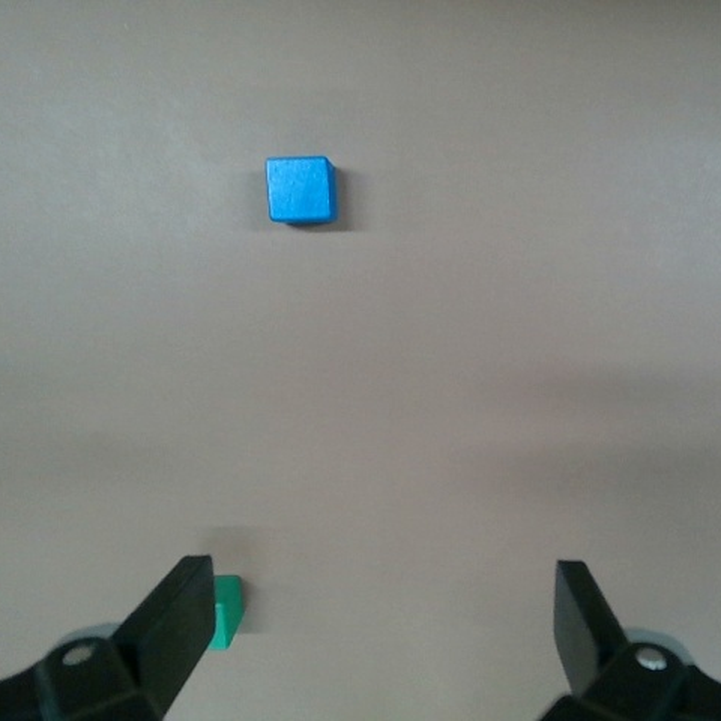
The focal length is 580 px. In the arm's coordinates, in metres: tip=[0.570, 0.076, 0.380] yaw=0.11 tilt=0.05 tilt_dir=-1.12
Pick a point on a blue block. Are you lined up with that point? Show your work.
Blue block: at (299, 184)
Going straight down, the gripper lands at: (406, 361)
Error right in the picture: about -0.082 m
Error up in the picture: about 0.153 m
Picture right, in the arm's axes = (cos(yaw), sin(yaw)) = (cos(0.11), sin(0.11)) = (0.994, 0.110)
Picture up, in the arm's axes = (-sin(yaw), cos(yaw)) = (-0.110, 0.994)
Move = error right * picture right + error up * picture up = -0.082 * (0.994, 0.110) + 0.153 * (-0.110, 0.994) = (-0.098, 0.143) m
Target = tip + move = (0.570, 0.076) + (-0.098, 0.143) = (0.472, 0.219) m
Distance to move = sqrt((-0.098)^2 + 0.143^2) = 0.173 m
Lined up (within 0.02 m)? 0.173 >= 0.02, so no
